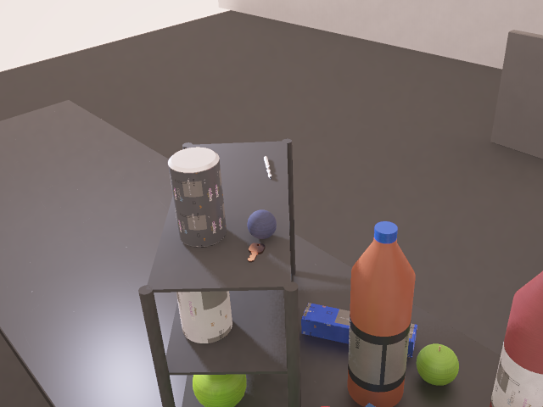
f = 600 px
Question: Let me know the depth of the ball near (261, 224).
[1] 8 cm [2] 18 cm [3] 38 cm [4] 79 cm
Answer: 4

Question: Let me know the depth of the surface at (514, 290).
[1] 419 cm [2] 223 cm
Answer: 2

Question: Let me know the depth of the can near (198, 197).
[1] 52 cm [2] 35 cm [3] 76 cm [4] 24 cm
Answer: 3

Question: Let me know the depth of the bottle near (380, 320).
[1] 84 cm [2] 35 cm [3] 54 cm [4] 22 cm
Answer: 1

